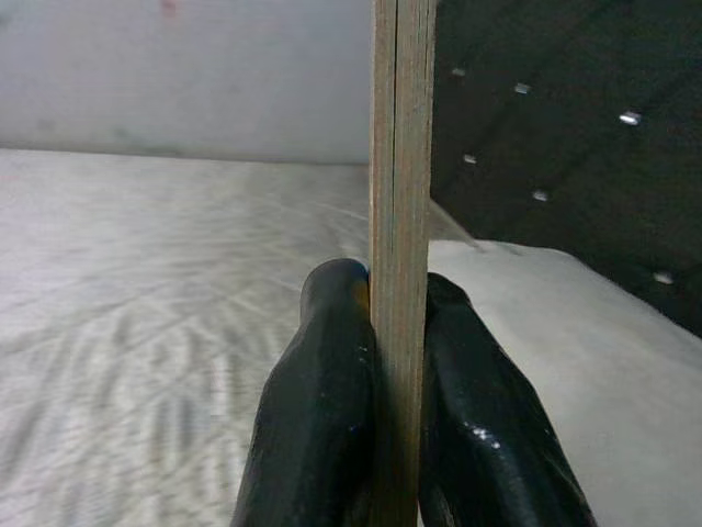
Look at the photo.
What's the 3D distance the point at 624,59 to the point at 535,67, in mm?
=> 200
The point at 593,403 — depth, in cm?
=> 42.2
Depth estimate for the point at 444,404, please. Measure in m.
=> 0.061
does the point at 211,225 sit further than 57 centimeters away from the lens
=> yes
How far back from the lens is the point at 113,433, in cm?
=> 48.6
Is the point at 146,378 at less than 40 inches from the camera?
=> yes
